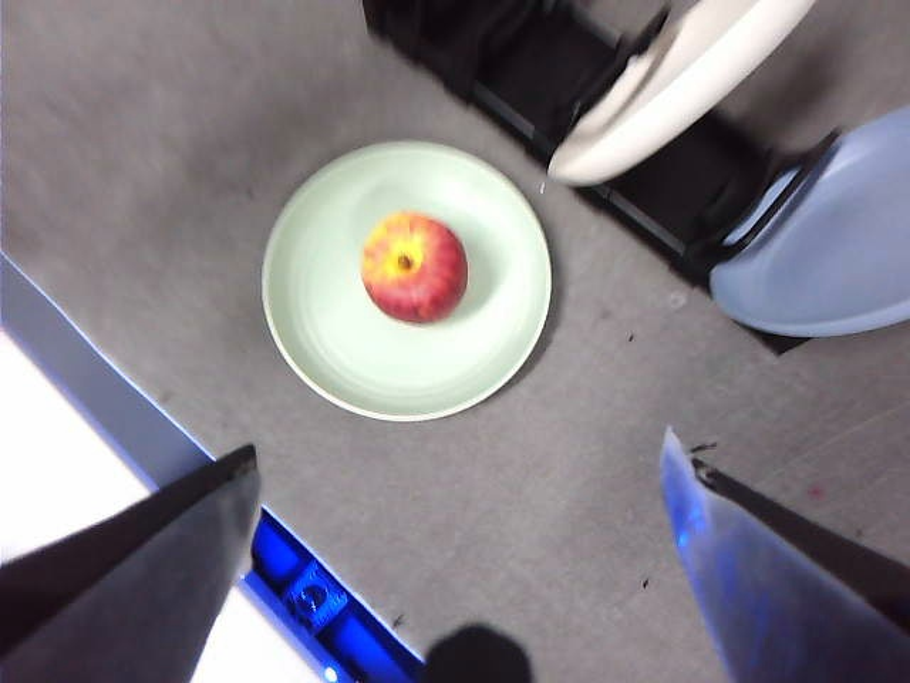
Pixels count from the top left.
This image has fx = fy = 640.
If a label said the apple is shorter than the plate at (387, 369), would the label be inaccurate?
no
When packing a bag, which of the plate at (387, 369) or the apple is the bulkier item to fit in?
the plate
